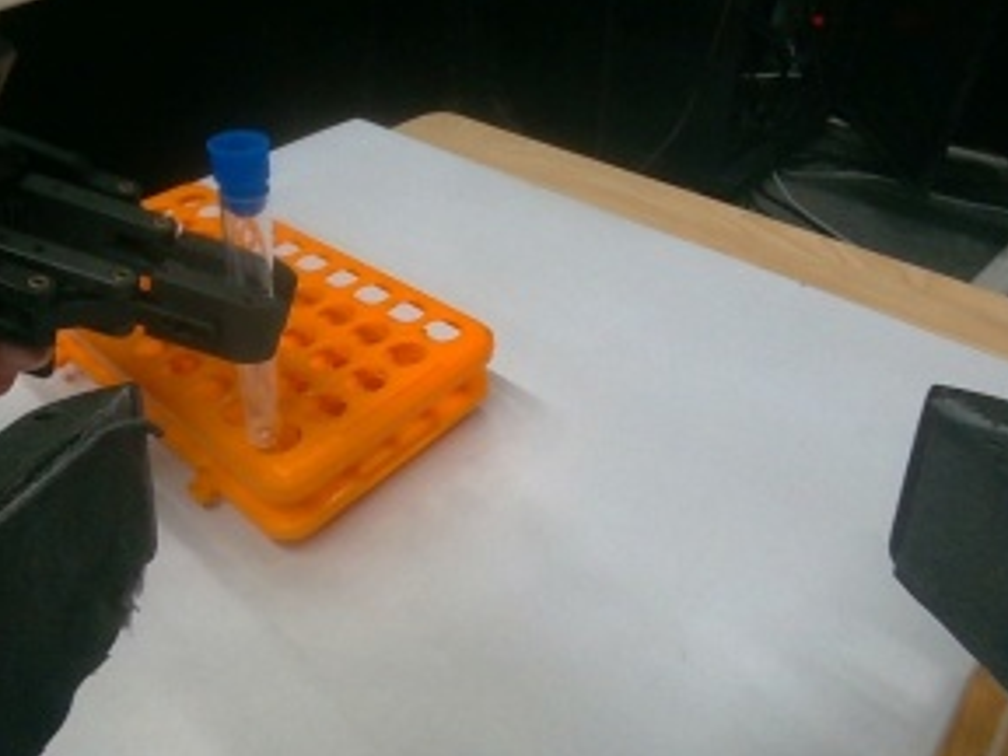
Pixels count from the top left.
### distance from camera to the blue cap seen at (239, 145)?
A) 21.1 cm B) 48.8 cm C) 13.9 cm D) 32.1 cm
A)

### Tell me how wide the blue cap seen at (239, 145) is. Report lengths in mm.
15 mm.

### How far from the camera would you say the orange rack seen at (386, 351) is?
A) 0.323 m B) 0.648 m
A)

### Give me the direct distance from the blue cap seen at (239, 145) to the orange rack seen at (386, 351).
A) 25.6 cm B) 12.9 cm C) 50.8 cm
B)

